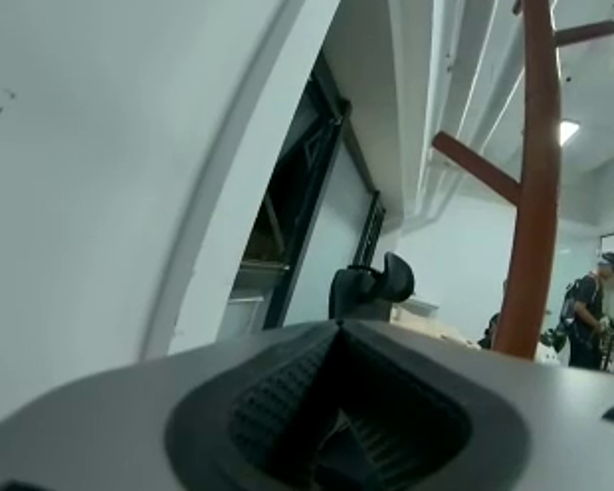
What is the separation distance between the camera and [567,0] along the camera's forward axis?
1.261 m

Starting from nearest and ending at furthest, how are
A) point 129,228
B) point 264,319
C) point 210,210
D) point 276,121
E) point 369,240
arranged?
point 129,228 → point 210,210 → point 276,121 → point 264,319 → point 369,240

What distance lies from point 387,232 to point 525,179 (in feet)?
13.128

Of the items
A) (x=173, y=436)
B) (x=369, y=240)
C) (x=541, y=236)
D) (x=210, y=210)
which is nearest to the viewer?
(x=173, y=436)

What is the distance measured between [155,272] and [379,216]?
3341 mm

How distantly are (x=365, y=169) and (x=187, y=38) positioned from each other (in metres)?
2.191

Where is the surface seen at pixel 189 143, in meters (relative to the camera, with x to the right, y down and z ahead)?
(-0.125, -0.102, 0.290)

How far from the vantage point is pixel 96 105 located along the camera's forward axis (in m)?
0.188

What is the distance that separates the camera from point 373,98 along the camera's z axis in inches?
48.78

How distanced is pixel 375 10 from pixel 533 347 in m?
0.940

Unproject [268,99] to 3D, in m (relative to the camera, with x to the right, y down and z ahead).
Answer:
(-0.050, -0.176, 0.334)

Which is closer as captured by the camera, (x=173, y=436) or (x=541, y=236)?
(x=173, y=436)

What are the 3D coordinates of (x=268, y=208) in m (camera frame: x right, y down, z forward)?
(-0.175, -0.162, 1.340)

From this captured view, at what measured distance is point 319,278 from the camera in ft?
7.021

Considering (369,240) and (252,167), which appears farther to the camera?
(369,240)

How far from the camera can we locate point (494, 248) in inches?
155.26

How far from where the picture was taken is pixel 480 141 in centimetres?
169.6

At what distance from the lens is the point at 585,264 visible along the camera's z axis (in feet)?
12.195

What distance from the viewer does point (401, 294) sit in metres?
1.134

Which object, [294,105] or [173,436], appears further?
[294,105]

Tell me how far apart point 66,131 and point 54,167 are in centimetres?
2.7

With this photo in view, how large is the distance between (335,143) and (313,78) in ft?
1.304

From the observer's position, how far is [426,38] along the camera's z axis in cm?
97.4
